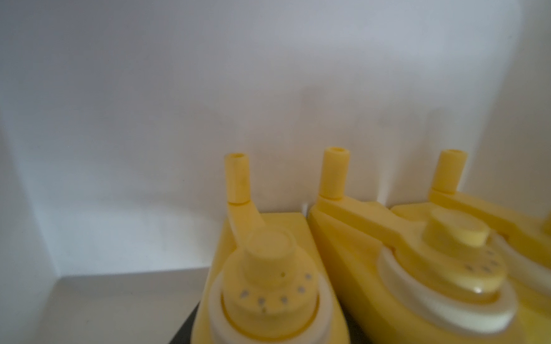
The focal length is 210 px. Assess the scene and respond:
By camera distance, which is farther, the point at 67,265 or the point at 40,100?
the point at 67,265

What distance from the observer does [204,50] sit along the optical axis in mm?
93

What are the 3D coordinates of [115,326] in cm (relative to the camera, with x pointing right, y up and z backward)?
(-9.0, -8.1, -11.1)

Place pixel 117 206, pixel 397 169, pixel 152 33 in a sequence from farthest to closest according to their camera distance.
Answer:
1. pixel 397 169
2. pixel 117 206
3. pixel 152 33

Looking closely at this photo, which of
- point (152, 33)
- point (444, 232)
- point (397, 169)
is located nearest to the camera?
point (444, 232)

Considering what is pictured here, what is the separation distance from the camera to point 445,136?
0.127 meters

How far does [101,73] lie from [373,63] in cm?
12.3

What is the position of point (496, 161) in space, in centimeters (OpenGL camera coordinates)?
(14.3, 0.6, -14.1)

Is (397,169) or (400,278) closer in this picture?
(400,278)

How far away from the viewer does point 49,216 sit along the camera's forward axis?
103mm

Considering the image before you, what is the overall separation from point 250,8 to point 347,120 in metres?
0.066

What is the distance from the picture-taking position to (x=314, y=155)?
0.383 ft

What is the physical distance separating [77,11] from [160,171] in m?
0.065

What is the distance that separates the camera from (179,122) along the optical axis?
0.100 meters

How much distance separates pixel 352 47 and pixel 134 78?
0.327 feet

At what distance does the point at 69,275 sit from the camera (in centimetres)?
11.6

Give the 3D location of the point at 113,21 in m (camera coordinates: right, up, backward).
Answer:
(-0.064, 0.056, -0.084)

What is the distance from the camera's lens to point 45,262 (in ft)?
0.357

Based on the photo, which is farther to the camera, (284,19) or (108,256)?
(108,256)

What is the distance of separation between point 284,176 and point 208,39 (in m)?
0.070

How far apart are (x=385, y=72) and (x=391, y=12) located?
0.023m

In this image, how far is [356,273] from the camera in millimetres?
74

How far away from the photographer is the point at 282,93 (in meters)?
0.104
